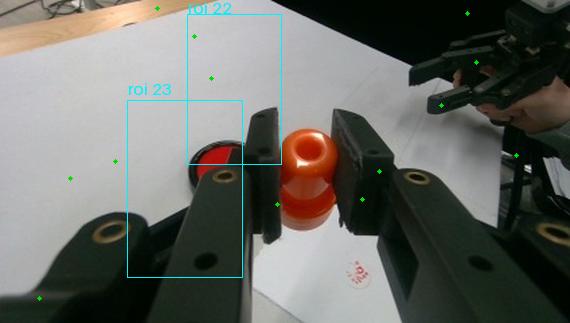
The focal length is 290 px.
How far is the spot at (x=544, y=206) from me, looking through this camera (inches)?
27.8 inches.

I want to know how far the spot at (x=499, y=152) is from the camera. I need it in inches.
14.4 inches.

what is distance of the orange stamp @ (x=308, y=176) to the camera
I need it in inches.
3.9 inches.

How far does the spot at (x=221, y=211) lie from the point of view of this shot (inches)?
2.5 inches.

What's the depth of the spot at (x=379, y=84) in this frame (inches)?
16.6 inches.

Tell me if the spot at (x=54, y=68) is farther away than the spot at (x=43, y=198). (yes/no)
Yes.

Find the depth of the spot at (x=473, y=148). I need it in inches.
14.2 inches.

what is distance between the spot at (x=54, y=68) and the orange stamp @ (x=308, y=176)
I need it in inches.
13.1 inches.

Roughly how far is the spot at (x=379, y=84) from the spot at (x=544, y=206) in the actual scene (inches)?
24.1 inches.

